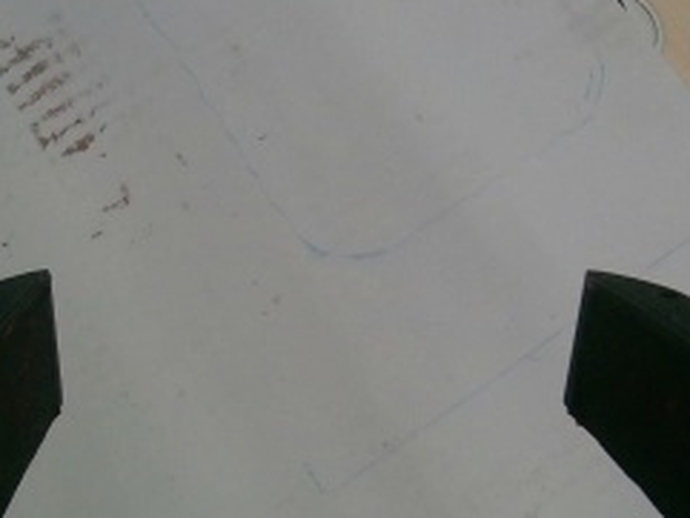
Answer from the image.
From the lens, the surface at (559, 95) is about 32.1 cm away.
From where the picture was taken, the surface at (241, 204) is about 28.2 cm away.
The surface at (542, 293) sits 29.6 cm from the camera.
